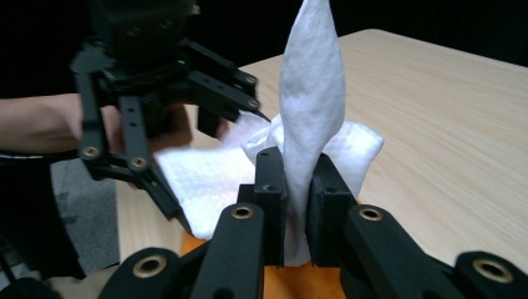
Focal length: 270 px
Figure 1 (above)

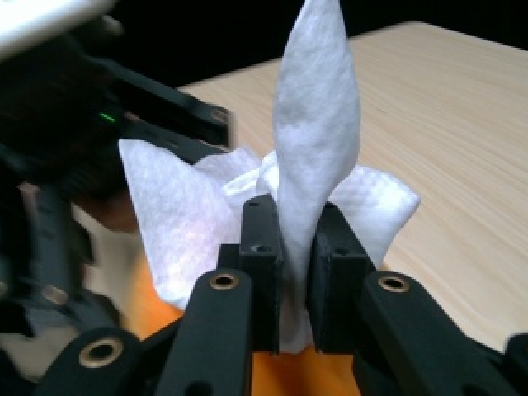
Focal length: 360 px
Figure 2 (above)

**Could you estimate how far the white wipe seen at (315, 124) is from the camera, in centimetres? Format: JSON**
{"estimate_cm": 7.7}

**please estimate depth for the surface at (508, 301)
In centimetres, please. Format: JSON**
{"estimate_cm": 22.4}

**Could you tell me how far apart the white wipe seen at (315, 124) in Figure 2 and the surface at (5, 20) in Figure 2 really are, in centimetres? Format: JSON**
{"estimate_cm": 9.7}

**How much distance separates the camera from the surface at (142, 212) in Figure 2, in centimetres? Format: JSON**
{"estimate_cm": 11.0}

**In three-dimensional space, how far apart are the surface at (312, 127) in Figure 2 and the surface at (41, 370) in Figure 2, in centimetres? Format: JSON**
{"estimate_cm": 32.9}

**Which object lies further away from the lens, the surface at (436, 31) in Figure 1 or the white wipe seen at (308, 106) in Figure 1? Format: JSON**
{"estimate": "surface at (436, 31) in Figure 1"}

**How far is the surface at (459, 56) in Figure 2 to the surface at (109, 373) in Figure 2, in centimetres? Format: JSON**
{"estimate_cm": 58.6}

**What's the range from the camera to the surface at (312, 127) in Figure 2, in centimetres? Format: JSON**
{"estimate_cm": 7.7}

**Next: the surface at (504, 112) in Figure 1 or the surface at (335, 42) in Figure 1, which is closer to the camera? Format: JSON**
{"estimate": "surface at (335, 42) in Figure 1"}

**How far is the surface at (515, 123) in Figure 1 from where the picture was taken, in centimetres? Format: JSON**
{"estimate_cm": 31.5}

